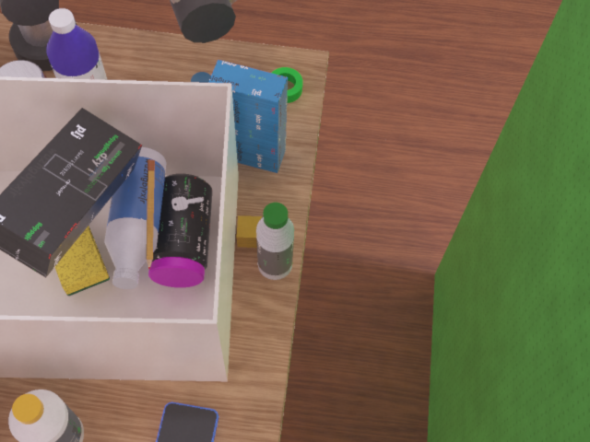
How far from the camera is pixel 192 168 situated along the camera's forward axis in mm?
1130

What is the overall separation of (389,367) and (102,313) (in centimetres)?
98.0

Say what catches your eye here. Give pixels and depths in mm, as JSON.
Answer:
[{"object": "box", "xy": [256, 113], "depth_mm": 1035}, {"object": "sponge", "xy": [81, 265], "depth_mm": 1049}, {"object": "key", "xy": [183, 203], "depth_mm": 1037}, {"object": "bottle", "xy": [134, 219], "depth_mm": 974}]

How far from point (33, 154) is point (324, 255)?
101.8 centimetres

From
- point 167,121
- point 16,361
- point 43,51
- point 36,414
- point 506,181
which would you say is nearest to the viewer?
point 36,414

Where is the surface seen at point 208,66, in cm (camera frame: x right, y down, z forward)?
(-13.2, -23.7, 123.8)

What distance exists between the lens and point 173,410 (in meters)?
0.993

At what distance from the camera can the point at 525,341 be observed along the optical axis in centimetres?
109.4

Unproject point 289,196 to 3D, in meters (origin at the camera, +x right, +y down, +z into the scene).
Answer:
(-0.008, -0.035, 1.140)

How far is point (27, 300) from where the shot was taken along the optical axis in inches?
41.66

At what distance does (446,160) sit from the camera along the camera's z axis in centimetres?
214.0

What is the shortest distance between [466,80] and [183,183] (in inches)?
55.25

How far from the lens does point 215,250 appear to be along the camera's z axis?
1.097 meters

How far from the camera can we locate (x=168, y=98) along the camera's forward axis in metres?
0.980

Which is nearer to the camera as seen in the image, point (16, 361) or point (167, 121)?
point (16, 361)

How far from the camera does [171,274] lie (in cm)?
102.7

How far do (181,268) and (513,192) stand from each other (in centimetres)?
56.4

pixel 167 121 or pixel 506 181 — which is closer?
pixel 167 121
